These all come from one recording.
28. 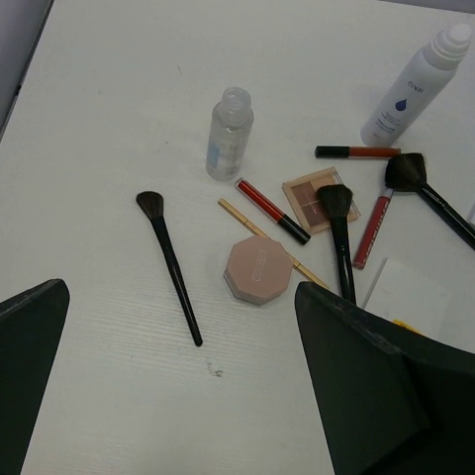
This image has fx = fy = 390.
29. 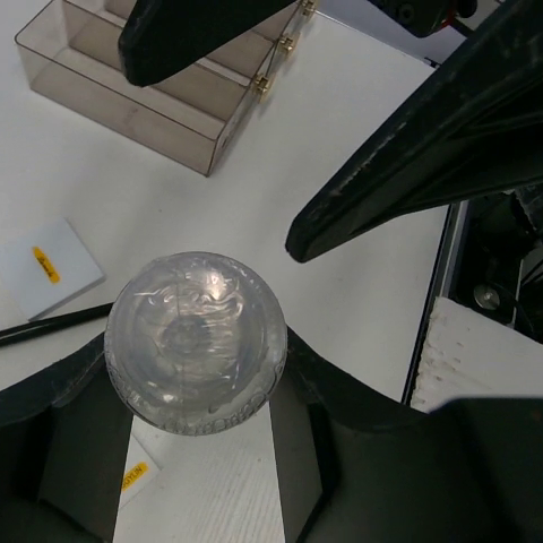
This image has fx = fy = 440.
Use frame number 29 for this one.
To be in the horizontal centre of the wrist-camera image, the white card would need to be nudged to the right.
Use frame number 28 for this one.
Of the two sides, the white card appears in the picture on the right.
